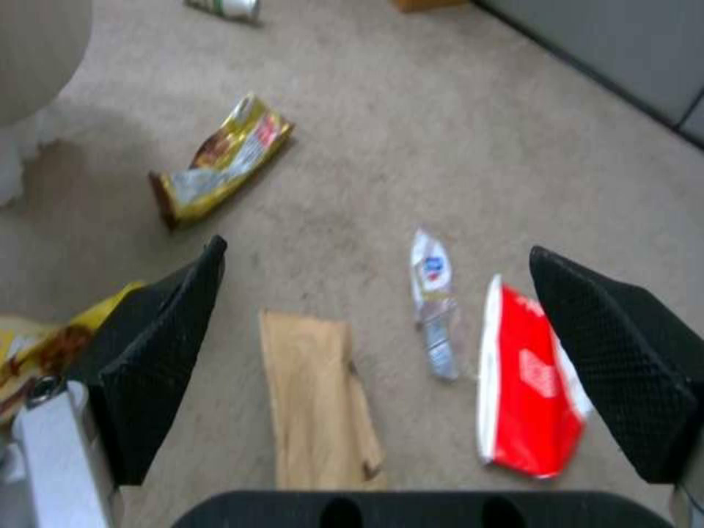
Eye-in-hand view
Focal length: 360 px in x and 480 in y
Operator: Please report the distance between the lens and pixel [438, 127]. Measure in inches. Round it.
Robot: Roughly 19 in.
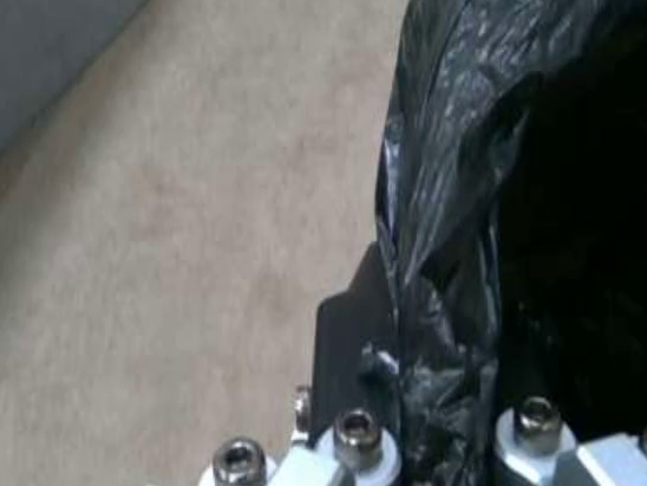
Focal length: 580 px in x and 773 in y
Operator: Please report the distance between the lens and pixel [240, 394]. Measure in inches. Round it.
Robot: Roughly 19 in.
